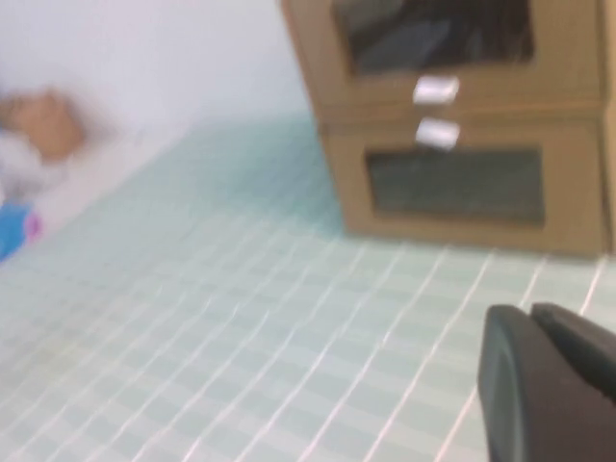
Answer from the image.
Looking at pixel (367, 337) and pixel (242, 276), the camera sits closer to pixel (367, 337).
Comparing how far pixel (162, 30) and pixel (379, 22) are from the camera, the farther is pixel (162, 30).
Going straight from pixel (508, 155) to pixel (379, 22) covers 6 inches.
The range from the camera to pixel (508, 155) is 19 inches.
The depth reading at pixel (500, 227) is 21 inches.
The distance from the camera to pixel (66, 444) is 20 inches.
